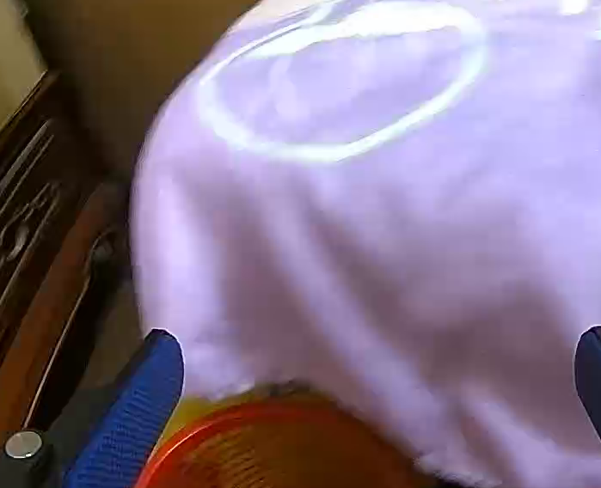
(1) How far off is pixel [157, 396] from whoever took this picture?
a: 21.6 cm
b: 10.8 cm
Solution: b
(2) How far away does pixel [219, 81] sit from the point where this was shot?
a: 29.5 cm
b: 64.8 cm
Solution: a
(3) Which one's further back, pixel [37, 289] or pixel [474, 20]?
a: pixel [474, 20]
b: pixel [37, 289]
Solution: b
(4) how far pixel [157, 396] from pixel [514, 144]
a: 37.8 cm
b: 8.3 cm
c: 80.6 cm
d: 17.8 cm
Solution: d
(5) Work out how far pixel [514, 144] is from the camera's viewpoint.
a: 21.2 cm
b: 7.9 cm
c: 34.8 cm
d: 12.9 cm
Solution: a
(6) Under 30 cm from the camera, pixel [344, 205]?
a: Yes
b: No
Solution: a
